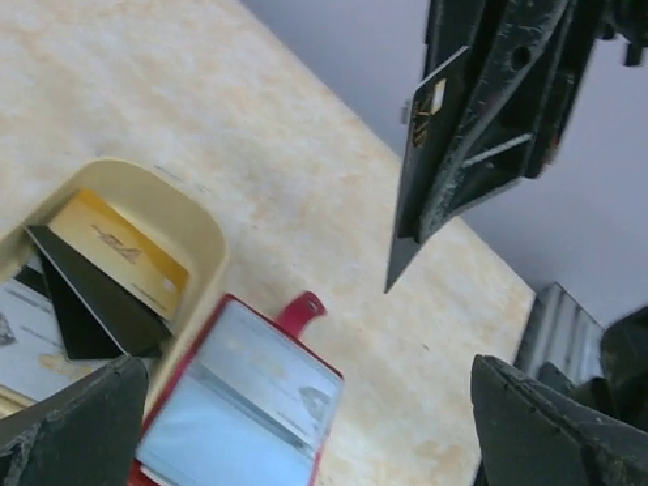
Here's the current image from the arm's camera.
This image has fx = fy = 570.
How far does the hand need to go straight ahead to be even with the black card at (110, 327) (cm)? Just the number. 9.4
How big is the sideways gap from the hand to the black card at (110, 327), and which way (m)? left by 0.101
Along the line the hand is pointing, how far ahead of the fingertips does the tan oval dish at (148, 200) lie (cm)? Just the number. 20.2
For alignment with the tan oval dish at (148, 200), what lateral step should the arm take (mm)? left by 103
